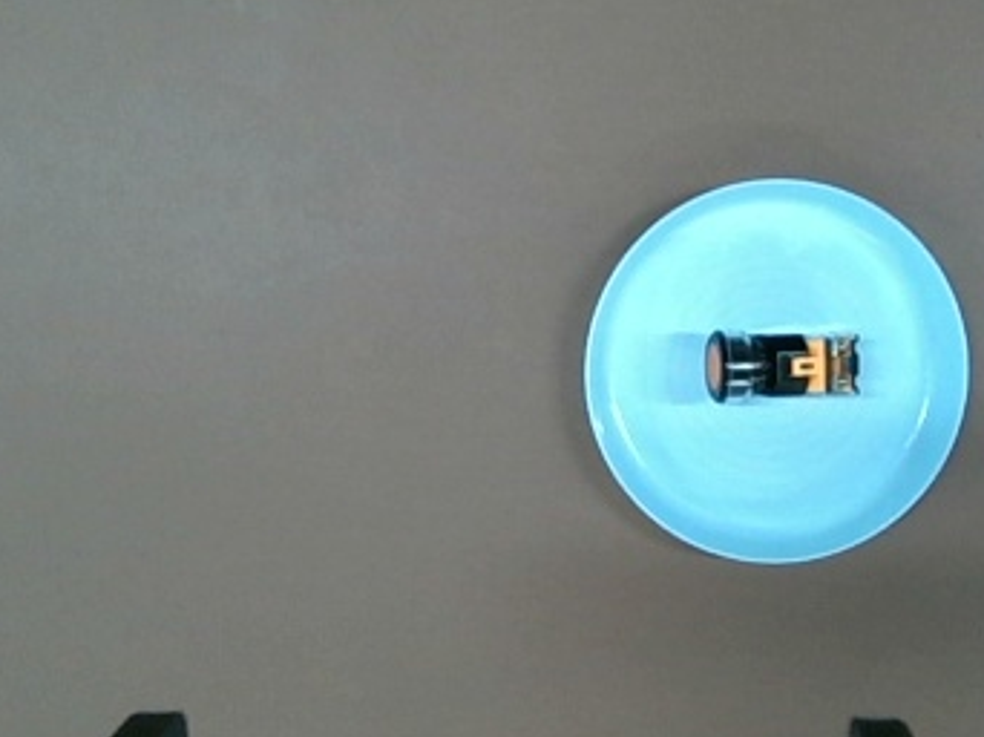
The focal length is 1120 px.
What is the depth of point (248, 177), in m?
0.55
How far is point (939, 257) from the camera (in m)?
0.56
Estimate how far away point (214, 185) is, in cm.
54.7
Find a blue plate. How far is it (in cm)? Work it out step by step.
Location: (766, 476)
Edges: (641, 506), (914, 233)
Span in pixels = √((914 - 641)² + (506 - 233)²) = 386 px
True span ≈ 18.6 cm
Distance from the camera = focal length × true span / span in pixels = 1120 × 18.6 / 386 = 54.0 cm
